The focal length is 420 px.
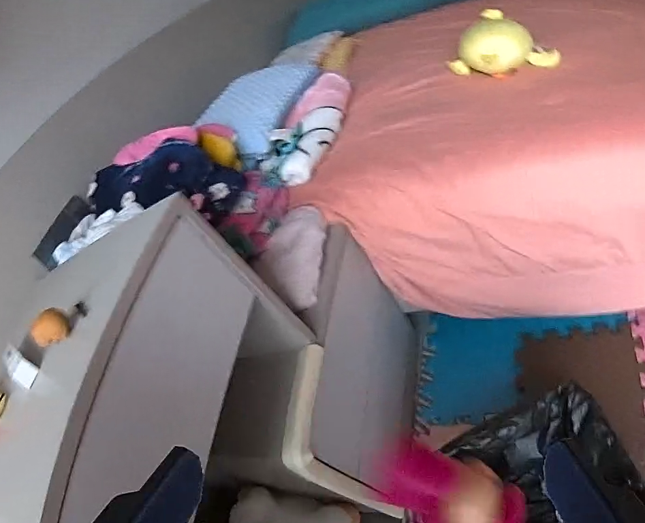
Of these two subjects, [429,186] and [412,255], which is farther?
[412,255]

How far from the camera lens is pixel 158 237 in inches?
16.40

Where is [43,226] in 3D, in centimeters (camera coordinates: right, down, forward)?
(-57.8, -9.7, 72.9)

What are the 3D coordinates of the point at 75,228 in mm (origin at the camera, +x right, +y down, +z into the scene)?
(-527, -91, 784)

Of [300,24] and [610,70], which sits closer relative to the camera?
[610,70]

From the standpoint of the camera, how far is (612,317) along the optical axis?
786 millimetres

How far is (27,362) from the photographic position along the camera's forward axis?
376mm

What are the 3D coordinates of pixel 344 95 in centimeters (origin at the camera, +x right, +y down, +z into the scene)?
(4.9, -44.1, 104.6)

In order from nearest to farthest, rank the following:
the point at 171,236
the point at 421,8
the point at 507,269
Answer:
the point at 171,236, the point at 507,269, the point at 421,8

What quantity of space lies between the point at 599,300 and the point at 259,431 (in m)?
0.72

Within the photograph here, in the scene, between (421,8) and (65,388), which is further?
(421,8)

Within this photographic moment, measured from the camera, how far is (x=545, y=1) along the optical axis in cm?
108.2

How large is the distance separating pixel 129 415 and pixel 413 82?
97.5 centimetres

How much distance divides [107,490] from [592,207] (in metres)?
0.79

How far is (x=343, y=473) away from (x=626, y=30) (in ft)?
4.03

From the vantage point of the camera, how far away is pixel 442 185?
0.71 meters

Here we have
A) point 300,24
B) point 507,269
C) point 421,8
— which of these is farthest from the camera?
point 300,24

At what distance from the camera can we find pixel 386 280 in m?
0.88

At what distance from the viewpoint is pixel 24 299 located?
664mm

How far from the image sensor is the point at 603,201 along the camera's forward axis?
1.972 feet

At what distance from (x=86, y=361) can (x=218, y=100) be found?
0.92 m

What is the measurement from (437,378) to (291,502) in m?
0.46

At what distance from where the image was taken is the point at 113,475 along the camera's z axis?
0.30m
